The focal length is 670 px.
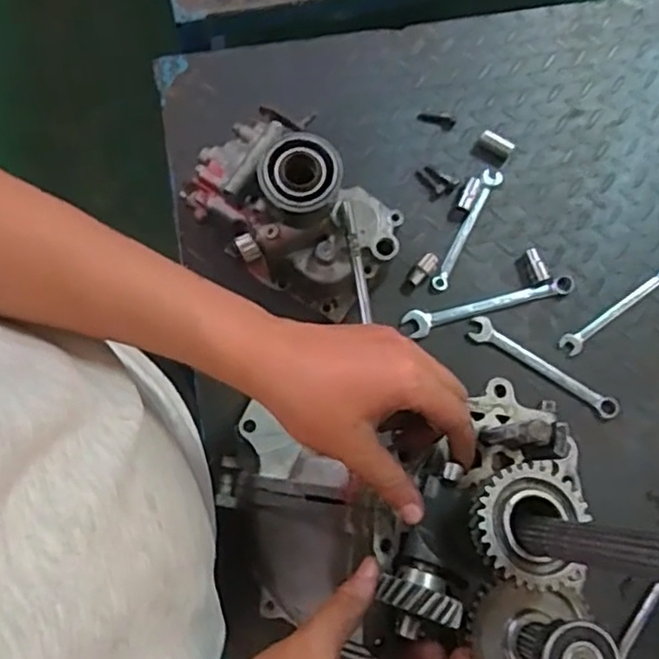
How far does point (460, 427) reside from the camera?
0.39 m

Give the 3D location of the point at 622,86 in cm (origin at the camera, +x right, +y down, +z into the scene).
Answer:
(34.7, -28.8, 80.7)

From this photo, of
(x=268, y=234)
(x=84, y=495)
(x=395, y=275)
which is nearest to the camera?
(x=84, y=495)

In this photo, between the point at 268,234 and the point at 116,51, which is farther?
the point at 116,51

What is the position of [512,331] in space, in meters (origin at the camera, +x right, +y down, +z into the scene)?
(0.202, 0.002, 0.749)

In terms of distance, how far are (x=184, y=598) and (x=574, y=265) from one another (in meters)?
0.59

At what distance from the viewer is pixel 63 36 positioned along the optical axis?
156.8cm

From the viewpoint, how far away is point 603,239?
2.539 ft

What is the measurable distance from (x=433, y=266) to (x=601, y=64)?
330 mm

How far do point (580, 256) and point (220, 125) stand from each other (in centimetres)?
43.7

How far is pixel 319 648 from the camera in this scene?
34.4 cm

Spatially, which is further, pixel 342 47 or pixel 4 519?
pixel 342 47

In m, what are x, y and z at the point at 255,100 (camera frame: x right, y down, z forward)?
(-0.087, -0.269, 0.787)

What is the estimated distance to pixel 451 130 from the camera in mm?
789

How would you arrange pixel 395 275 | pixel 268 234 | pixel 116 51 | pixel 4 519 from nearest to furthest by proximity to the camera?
pixel 4 519 → pixel 268 234 → pixel 395 275 → pixel 116 51

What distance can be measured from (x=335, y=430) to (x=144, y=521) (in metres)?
0.11

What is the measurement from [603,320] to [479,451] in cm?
40.0

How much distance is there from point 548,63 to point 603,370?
0.37 m

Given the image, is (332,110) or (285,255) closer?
(285,255)

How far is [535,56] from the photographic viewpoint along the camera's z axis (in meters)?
0.81

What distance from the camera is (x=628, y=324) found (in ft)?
2.49

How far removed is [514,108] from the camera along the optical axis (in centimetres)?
80.0

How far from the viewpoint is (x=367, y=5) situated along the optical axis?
2.674 feet
